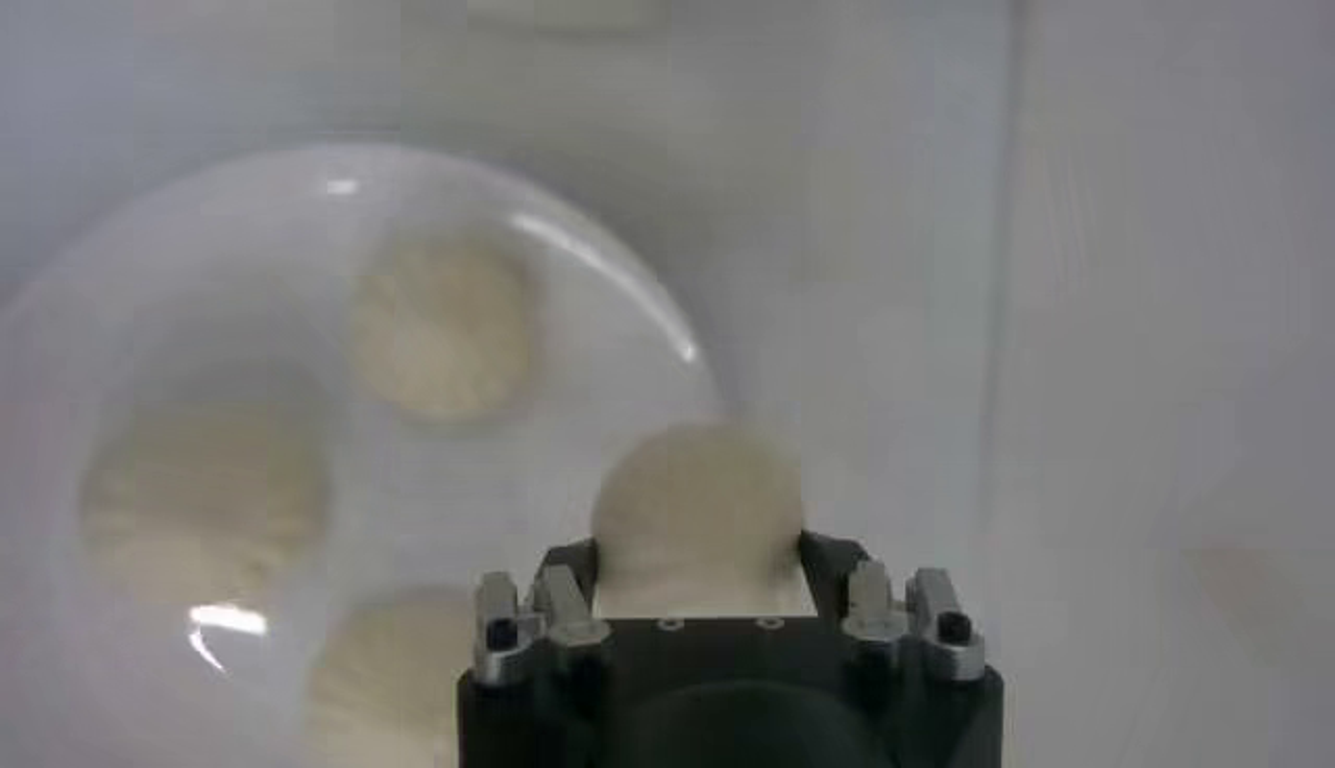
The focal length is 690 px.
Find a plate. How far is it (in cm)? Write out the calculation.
Pixel: (188, 307)
Endpoints: (94, 232), (386, 592)
Span in pixels = √((386 − 94)² + (592 − 232)²) = 464 px
True span ≈ 17.9 cm
Distance from the camera = focal length × true span ÷ span in pixels = 690 × 17.9 ÷ 464 = 26.6 cm
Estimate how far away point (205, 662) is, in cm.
28.1
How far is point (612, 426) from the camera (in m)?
0.340
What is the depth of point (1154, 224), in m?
0.449
